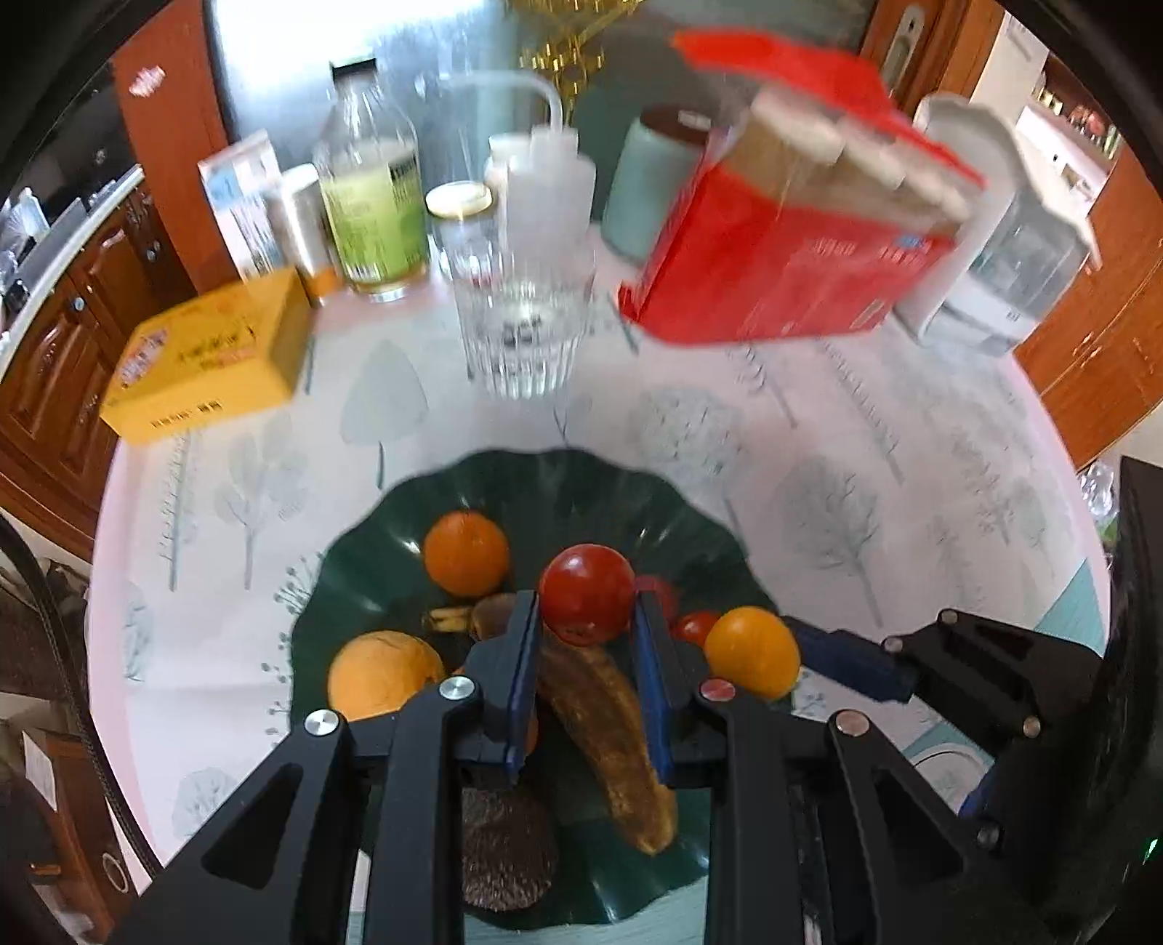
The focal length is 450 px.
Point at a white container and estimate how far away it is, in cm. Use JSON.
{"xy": [551, 182], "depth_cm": 24.4}
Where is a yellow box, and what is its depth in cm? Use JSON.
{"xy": [219, 355], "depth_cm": 21.6}
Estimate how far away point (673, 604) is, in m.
0.208
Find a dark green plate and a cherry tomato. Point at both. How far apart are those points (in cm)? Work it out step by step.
Dark green plate: pixel (554, 500), depth ≈ 23.1 cm
Cherry tomato: pixel (587, 585), depth ≈ 11.2 cm
Offset in the image plane ≈ 2.4 cm
Depth offset = 23.1 − 11.2 = 11.9 cm
Distance = √(offset in the image plane² + depth offset²) = √(2.4² + 11.9²) = 12.1 cm
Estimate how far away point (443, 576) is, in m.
0.194
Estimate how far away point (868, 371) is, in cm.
33.9
